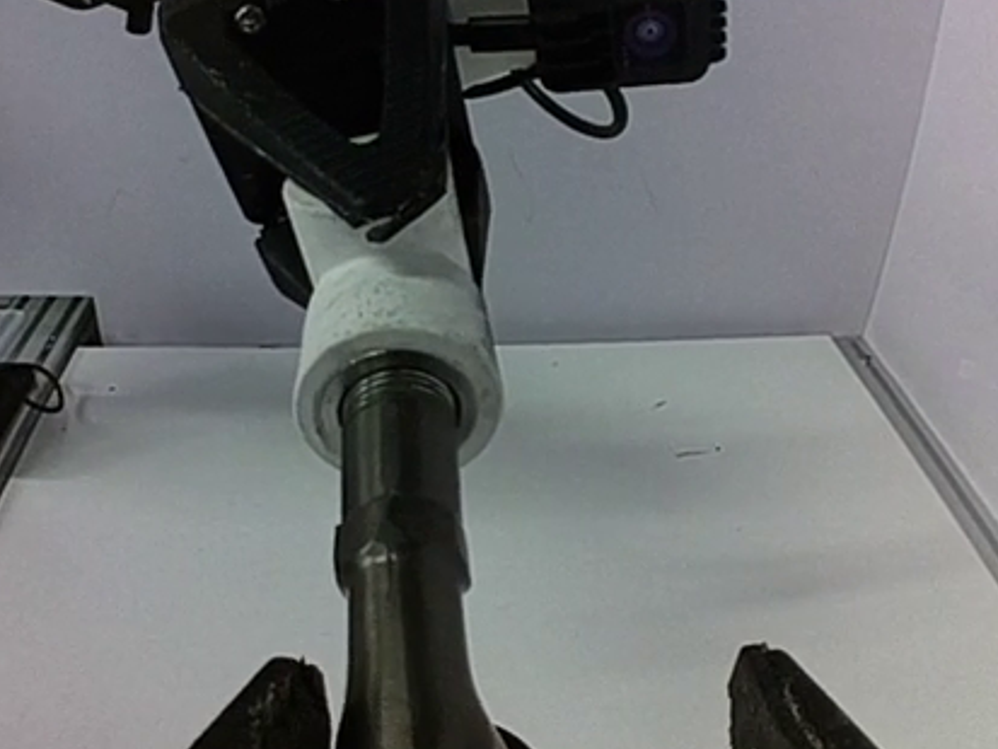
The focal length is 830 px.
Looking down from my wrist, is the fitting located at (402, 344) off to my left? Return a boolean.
True
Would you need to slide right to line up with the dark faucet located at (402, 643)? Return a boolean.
False
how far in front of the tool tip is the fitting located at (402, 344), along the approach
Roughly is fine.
The fitting located at (402, 344) is 6 cm ahead.
